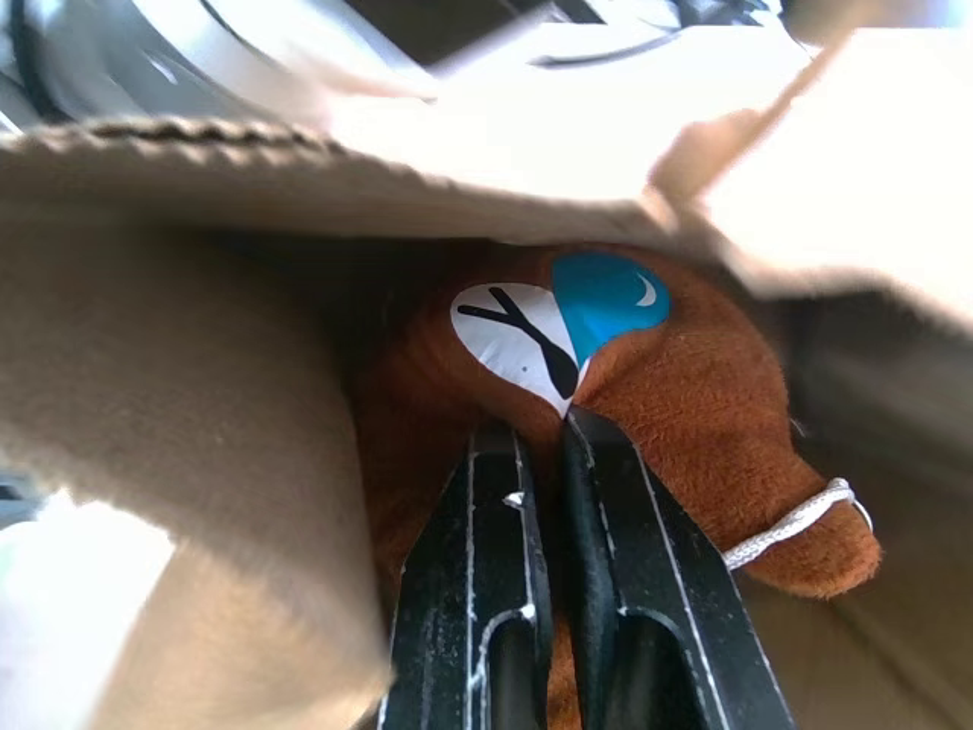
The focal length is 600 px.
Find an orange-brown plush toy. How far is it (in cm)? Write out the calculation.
Location: (619, 333)
Edge pixels: (359, 430), (782, 380)
Apparent size = sqrt((782 - 359)^2 + (430 - 380)^2) = 426 px
True size ≈ 7.4 cm
Depth = focal length * true size / apparent size = 600 * 7.4 / 426 = 10.4 cm
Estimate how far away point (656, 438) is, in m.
0.098
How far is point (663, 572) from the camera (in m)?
0.061
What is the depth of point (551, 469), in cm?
9.0
